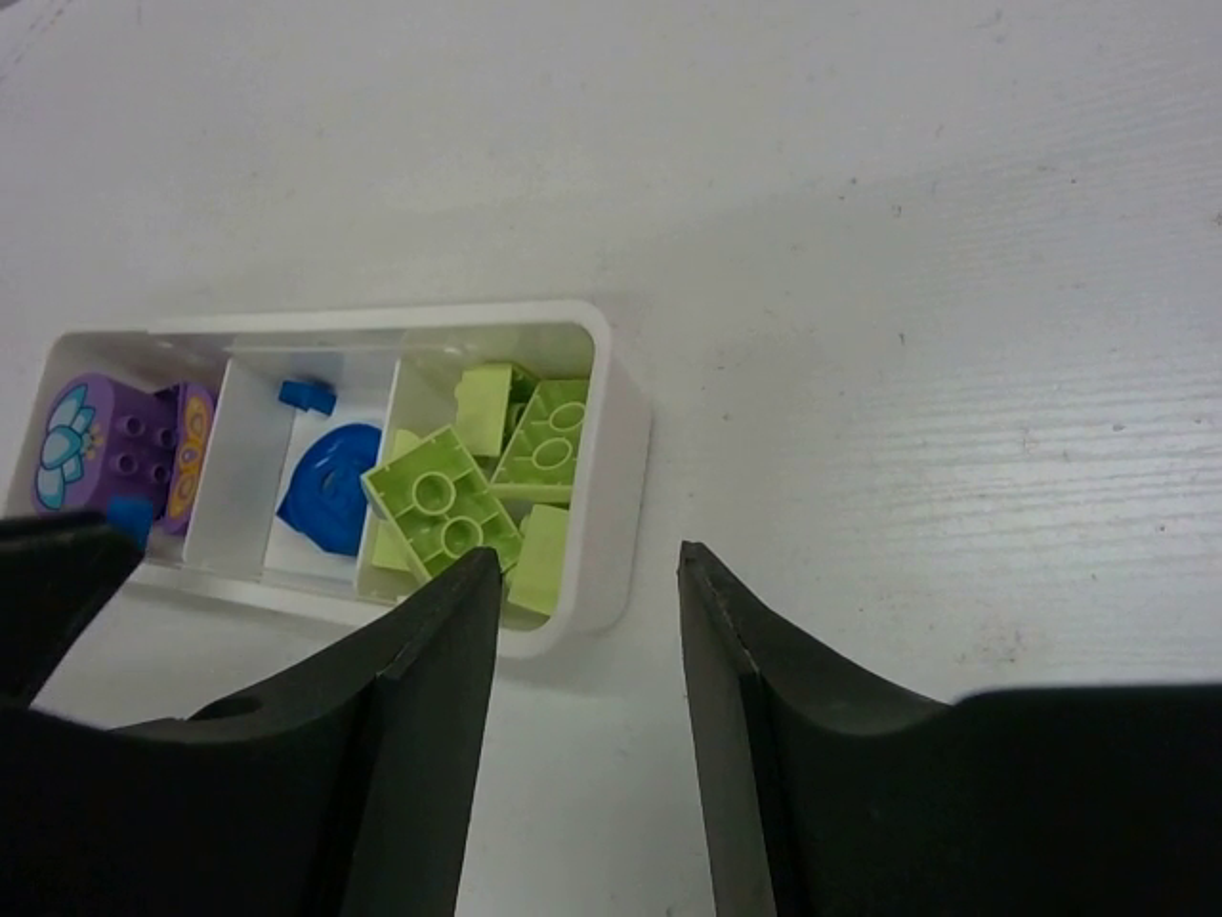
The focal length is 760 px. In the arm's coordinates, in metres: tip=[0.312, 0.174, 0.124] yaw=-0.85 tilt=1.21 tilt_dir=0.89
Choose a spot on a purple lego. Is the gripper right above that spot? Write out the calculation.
Purple lego: pixel (111, 434)
Spot straight below the gripper: (733, 611)
Gap right in the image ≈ -0.231 m
Gap up in the image ≈ 0.075 m
Image right, in the arm's axes = (cos(yaw), sin(yaw)) = (cos(-0.85), sin(-0.85)) = (0.660, -0.751)
Image up, in the arm's axes = (-sin(yaw), cos(yaw)) = (0.751, 0.660)
Move = gap right × image right + gap up × image up = -0.231 × (0.660, -0.751) + 0.075 × (0.751, 0.660) = (-0.096, 0.223) m
Goal = tip + move = (0.312, 0.174) + (-0.096, 0.223) = (0.216, 0.397) m
Length of the move = √((-0.096)² + 0.223²) = 0.243 m
Lined up (within 0.02 m)? 0.243 ≥ 0.02, so no
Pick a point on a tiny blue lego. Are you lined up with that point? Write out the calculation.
Tiny blue lego: pixel (308, 396)
Spot straight below the gripper: (733, 611)
Gap right in the image ≈ -0.163 m
Gap up in the image ≈ 0.091 m
Image right, in the arm's axes = (cos(yaw), sin(yaw)) = (cos(-0.85), sin(-0.85)) = (0.660, -0.751)
Image up, in the arm's axes = (-sin(yaw), cos(yaw)) = (0.751, 0.660)
Move = gap right × image right + gap up × image up = -0.163 × (0.660, -0.751) + 0.091 × (0.751, 0.660) = (-0.039, 0.182) m
Goal = tip + move = (0.312, 0.174) + (-0.039, 0.182) = (0.273, 0.356) m
Length of the move = √((-0.039)² + 0.182²) = 0.186 m
Lined up (within 0.02 m)? 0.186 ≥ 0.02, so no
